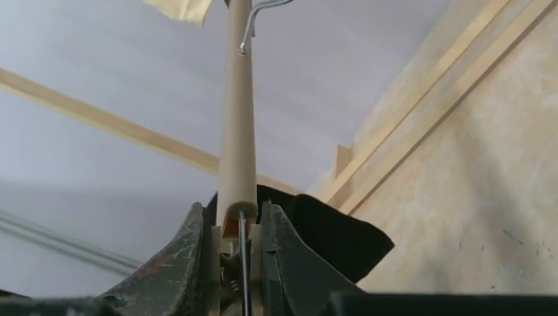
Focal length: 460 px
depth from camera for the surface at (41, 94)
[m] 0.554 m.
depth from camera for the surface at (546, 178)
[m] 0.334 m.
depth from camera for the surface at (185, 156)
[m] 0.578 m.
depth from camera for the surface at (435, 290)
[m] 0.400 m.
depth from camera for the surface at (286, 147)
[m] 0.790 m.
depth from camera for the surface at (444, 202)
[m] 0.439 m.
